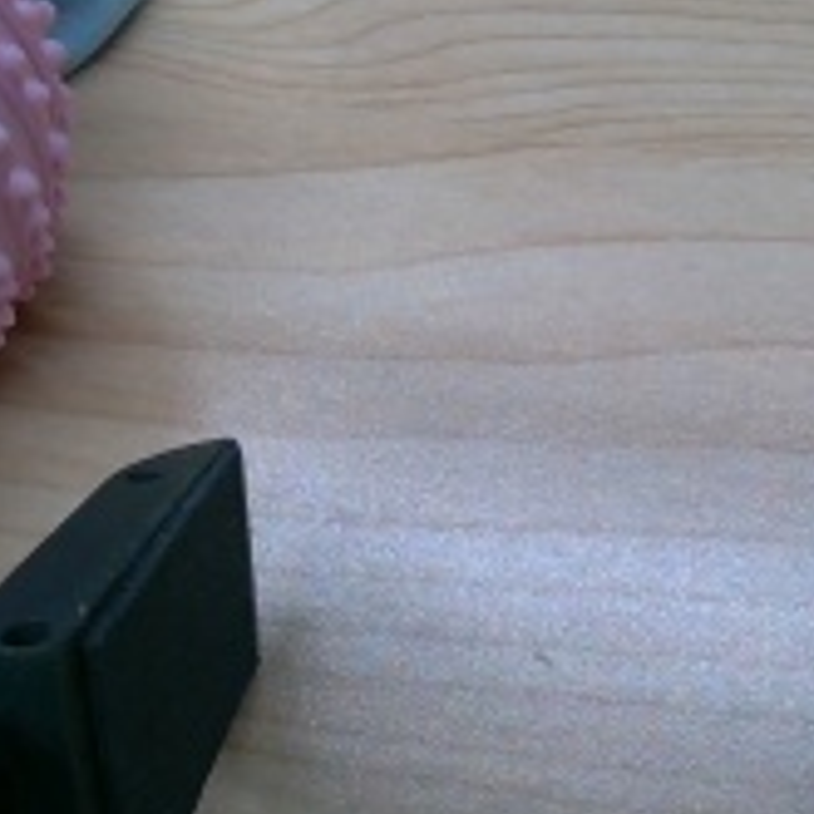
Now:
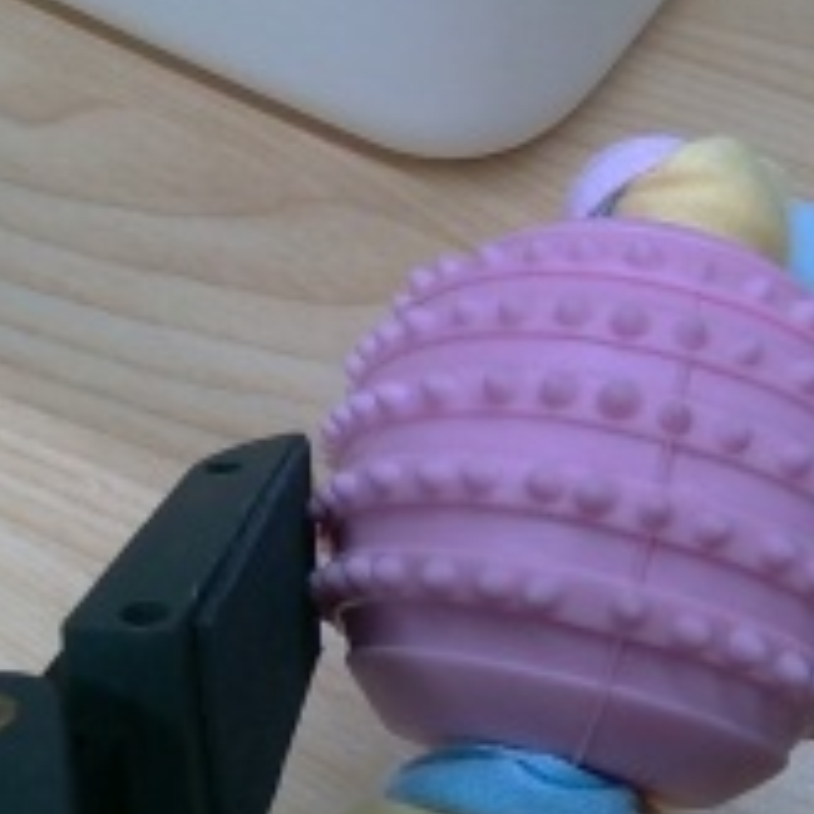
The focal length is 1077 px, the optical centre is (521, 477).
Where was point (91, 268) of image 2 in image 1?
out of view
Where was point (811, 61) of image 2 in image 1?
out of view
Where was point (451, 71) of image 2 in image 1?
out of view
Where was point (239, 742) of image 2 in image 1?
on the gripper
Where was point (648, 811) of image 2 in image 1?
on the gripper
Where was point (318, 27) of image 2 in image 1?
out of view
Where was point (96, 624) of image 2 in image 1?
on the gripper
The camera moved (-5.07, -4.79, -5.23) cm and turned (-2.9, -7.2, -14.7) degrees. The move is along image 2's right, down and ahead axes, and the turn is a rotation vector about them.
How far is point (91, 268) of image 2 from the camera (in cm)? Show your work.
Same point in image 1: out of view, so can't triangulate
Depth by eye ≈ 20.2 cm
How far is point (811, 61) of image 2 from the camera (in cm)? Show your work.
Same point in image 1: out of view, so can't triangulate
Depth by eye ≈ 22.7 cm
